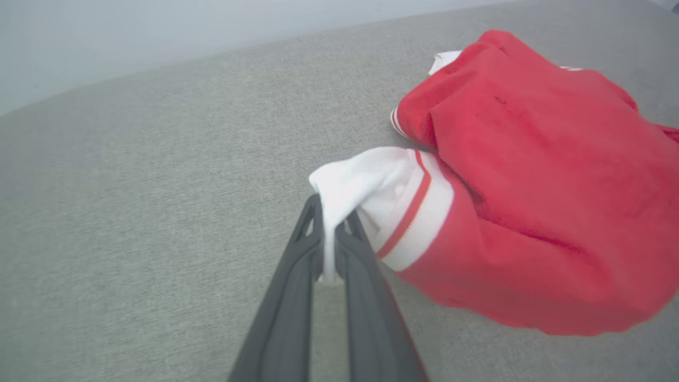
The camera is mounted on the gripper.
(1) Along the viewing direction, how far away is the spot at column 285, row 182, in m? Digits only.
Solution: 0.209
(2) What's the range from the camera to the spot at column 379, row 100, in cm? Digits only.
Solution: 25.3
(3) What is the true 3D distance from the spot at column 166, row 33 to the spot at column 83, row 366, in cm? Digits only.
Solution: 46.3
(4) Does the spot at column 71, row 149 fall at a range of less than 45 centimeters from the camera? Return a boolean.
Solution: True
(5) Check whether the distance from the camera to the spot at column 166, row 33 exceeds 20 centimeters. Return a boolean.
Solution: True
